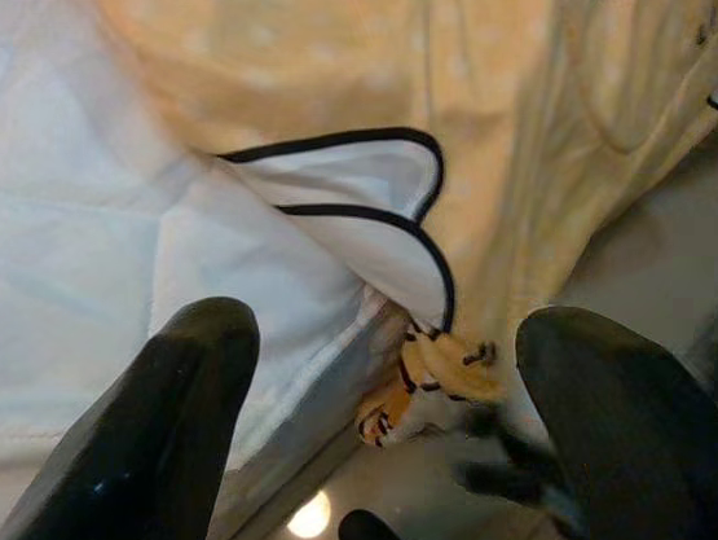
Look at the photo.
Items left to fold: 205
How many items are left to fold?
There are 205 items left to fold.
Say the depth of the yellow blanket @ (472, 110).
Its depth is about 0.242 meters.
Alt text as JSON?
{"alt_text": "Two dark gripper fingers in front of yellow and white fabric with black trim"}
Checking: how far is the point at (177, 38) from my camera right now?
0.206 meters.
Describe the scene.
Yellow fabric and white fabric fill much of the view, with curved white flaps edged in black where they meet. Two dark gripper fingers reach in from the lower left and right. A grey, shiny surface with a bright spot of light shows near the bottom.
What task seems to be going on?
The gripper seems to be handling or arranging pieces of fabric.
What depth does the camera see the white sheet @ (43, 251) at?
That's 0.223 meters.
